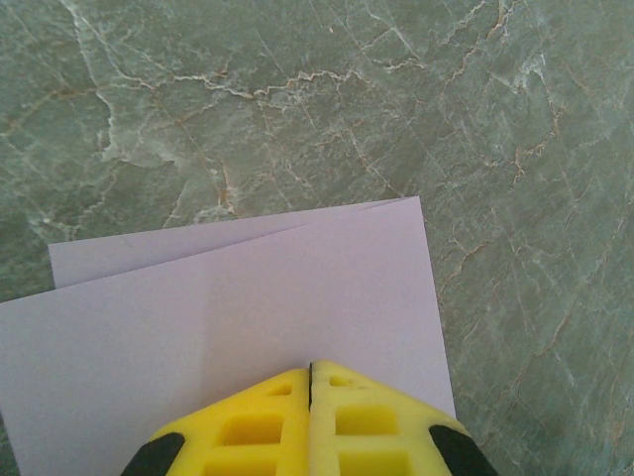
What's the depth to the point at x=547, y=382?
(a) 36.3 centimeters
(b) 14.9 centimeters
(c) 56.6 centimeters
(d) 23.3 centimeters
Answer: (b)
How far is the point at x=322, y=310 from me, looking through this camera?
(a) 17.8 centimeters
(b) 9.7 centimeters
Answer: (b)
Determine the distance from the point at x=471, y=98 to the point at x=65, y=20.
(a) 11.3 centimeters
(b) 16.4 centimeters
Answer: (a)
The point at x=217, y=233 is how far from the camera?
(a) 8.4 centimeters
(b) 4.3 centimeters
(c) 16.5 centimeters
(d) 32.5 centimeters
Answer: (a)
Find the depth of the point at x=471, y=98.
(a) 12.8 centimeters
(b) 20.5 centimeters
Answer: (a)
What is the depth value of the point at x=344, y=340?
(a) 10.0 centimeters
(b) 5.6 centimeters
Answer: (a)
